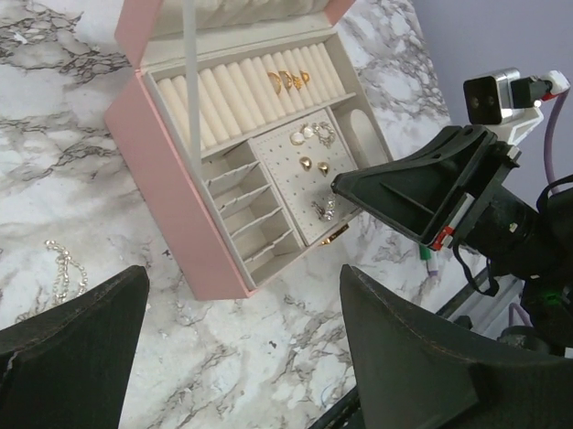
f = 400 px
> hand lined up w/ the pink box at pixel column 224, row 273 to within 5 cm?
no
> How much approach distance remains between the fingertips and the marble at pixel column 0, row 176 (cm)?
around 11.8 cm
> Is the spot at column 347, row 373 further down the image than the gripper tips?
yes
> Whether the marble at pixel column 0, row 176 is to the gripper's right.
no
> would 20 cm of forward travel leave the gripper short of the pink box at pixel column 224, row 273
no
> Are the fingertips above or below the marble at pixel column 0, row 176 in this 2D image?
below
